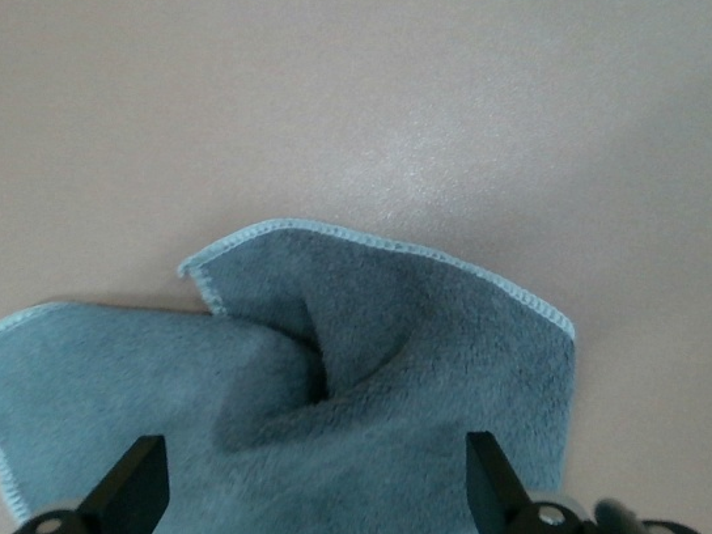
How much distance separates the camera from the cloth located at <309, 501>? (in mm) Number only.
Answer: 193
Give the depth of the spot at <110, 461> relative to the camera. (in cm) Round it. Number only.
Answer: 21
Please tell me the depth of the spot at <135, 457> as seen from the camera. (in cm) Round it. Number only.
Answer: 13
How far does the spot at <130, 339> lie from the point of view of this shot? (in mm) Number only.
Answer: 201
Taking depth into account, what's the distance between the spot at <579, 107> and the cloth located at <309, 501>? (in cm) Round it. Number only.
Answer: 18
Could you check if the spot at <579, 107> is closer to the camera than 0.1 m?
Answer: nope
